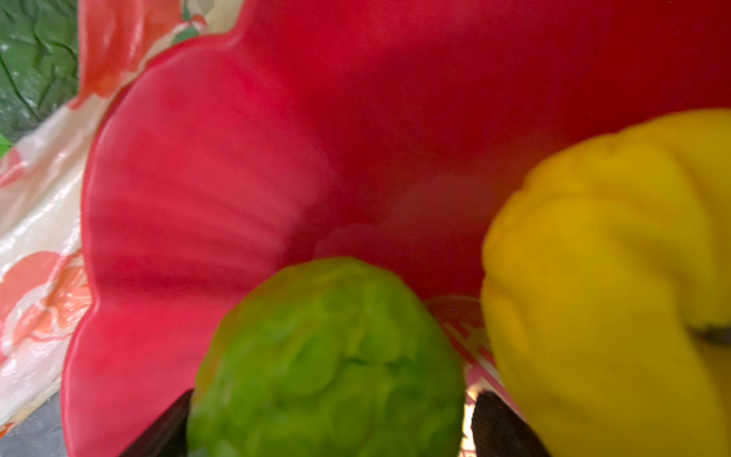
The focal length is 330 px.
1. How far is the spot at <57, 227> from me, looking through this camera in inches? Leave out the unit.
3.7
2. Report the point-to-point distance between the spot at <333, 234> and the spot at <126, 129>. Use inches. Leave out the unit.
2.7
3. How far is the spot at <126, 129> from where the picture was taken in inches? Leave out the unit.
3.2
4. The spot at <39, 429>: more than 4 in from the lens or not? Return a boolean.
true
